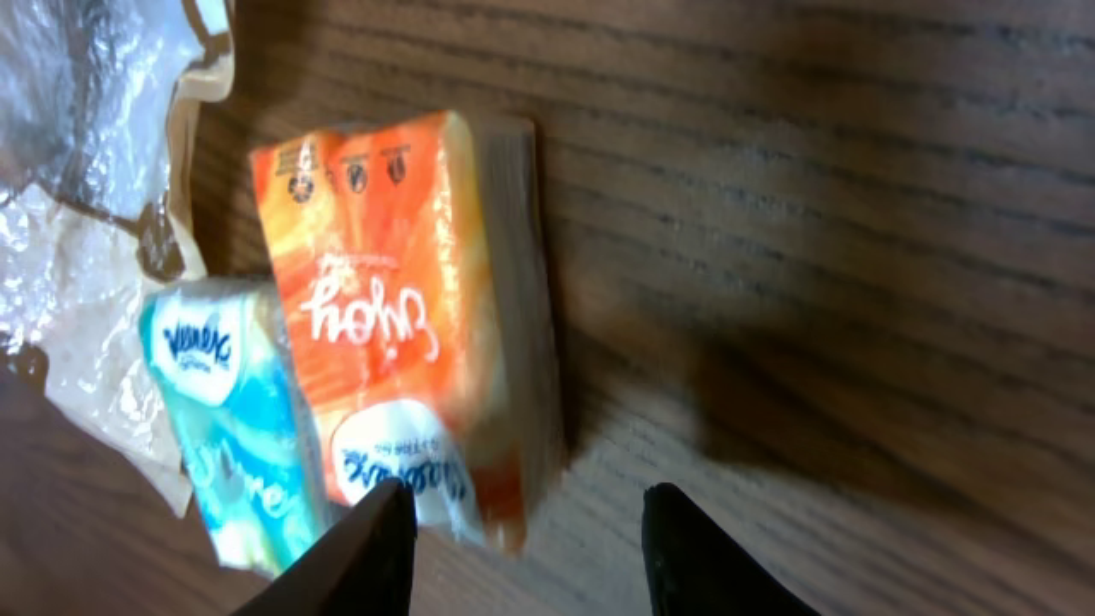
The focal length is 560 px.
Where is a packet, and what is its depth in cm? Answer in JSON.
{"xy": [397, 206], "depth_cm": 8.7}
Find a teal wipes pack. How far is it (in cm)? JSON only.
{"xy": [214, 343], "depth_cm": 11.8}
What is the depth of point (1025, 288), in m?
0.08
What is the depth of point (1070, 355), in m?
0.08
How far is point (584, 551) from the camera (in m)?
0.12
